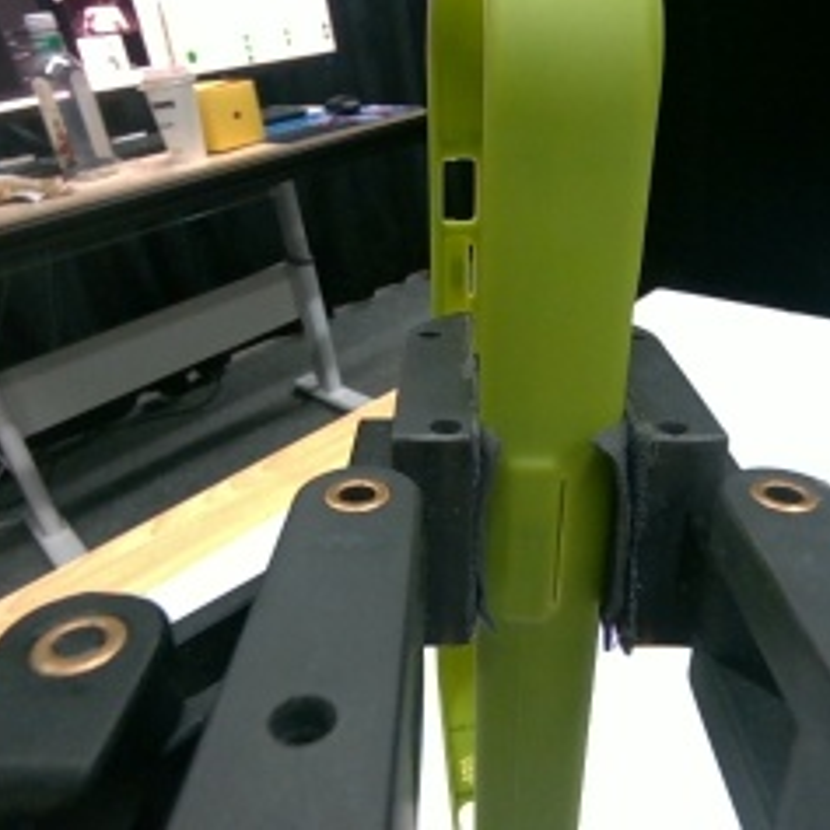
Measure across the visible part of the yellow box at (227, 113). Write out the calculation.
True size ≈ 9.8 cm
Opposite edges: (202, 119), (257, 108)
Size in pixels = √((257 - 202)² + (119 - 108)²) = 56 px
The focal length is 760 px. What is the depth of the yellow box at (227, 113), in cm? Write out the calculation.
Depth = focal length · true size / size in pixels = 760 · 9.8 / 56 = 133.0 cm
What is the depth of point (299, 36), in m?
1.723
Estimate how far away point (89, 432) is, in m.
2.050
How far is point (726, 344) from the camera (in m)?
0.600
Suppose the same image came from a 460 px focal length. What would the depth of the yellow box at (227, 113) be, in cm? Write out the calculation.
Depth = focal length · true size / size in pixels = 460 · 9.8 / 56 = 80.5 cm
